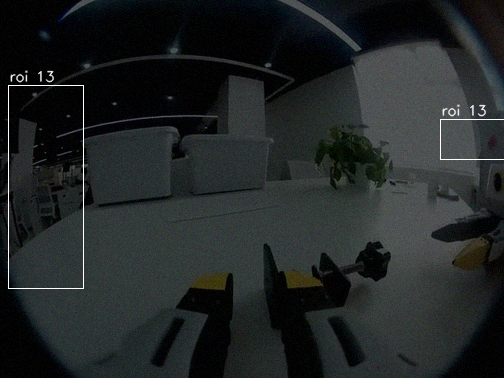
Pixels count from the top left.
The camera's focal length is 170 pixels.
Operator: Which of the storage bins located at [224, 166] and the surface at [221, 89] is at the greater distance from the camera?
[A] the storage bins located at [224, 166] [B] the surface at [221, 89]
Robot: [B]
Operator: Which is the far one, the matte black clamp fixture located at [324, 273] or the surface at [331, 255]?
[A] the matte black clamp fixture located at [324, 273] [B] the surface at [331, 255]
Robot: [B]
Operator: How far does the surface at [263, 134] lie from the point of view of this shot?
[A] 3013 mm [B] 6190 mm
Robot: [A]
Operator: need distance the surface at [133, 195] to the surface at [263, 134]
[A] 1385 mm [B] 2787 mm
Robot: [B]
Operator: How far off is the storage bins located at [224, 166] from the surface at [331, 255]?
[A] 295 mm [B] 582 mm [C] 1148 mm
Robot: [B]
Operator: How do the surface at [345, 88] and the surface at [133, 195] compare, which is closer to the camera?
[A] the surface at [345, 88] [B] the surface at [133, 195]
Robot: [B]
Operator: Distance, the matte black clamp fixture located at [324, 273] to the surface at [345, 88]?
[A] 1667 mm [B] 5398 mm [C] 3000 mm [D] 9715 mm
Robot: [C]
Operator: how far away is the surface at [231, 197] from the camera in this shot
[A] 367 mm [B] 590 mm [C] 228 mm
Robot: [B]
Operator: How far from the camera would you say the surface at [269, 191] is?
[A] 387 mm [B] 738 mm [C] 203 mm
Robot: [B]
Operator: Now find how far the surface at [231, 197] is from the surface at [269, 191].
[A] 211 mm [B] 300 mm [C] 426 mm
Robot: [A]
